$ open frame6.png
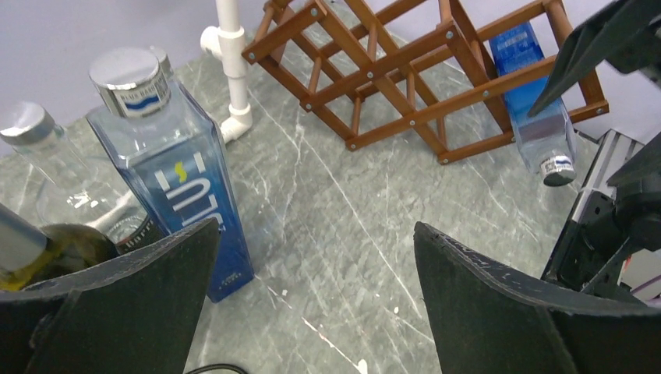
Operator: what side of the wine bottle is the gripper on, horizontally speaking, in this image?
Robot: Right
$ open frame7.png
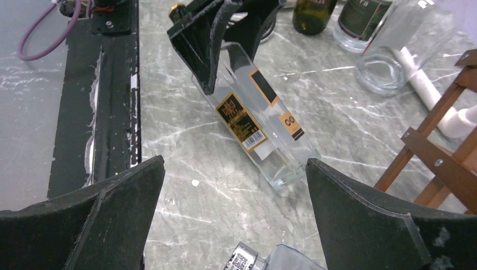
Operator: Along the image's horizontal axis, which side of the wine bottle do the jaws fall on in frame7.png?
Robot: Left
